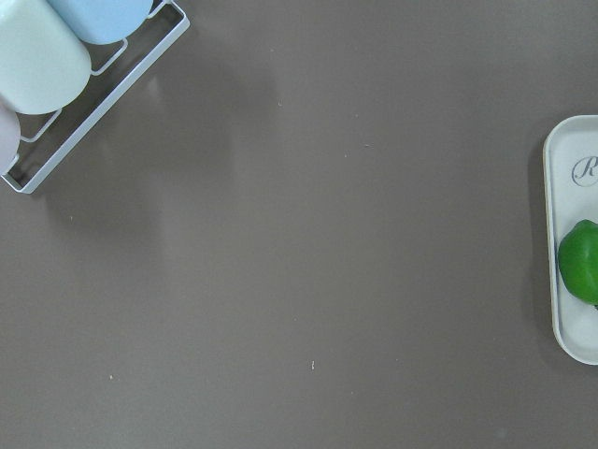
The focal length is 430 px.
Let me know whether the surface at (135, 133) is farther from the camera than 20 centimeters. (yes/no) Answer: Yes
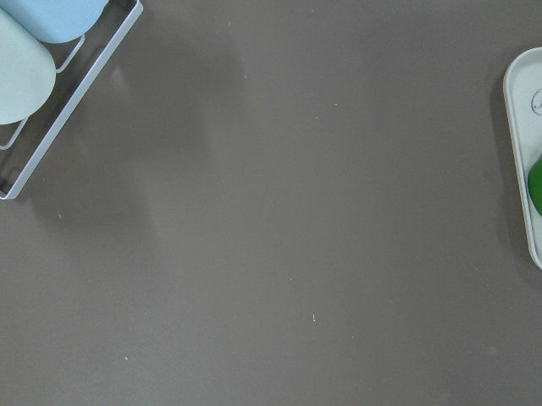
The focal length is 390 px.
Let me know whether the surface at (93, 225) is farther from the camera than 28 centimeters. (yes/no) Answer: Yes
